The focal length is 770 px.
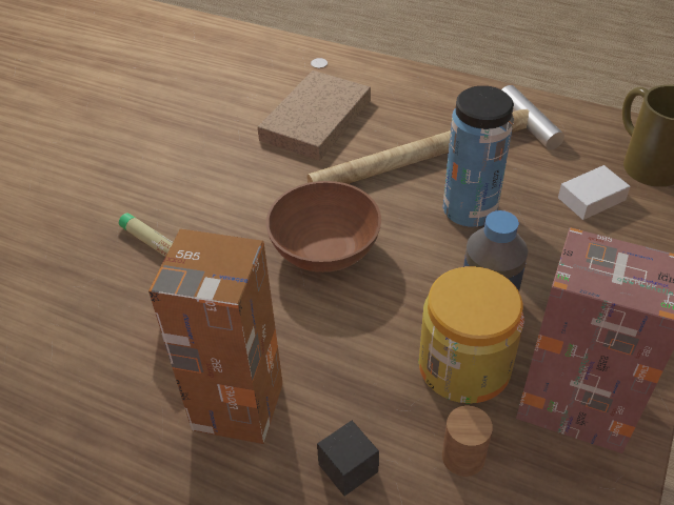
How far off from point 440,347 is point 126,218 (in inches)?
15.88

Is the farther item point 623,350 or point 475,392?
point 475,392

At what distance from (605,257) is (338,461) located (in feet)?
0.88

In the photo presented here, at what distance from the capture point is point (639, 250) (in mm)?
592

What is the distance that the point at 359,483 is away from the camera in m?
0.66

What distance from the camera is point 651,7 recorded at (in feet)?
8.51

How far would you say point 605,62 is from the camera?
2.38 metres

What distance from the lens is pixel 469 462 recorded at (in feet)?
2.13

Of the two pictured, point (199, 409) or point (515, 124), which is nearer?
point (199, 409)

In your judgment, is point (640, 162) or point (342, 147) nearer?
point (640, 162)

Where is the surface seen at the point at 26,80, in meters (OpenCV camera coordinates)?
(-0.440, -0.244, 1.097)

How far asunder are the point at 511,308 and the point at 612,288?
4.39 inches

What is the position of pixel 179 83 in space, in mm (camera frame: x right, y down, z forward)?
(-220, -236, 1083)

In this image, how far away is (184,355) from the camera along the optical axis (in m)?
0.61

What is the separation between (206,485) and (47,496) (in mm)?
136

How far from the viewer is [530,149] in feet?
3.17

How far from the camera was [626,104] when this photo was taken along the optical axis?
0.94 meters
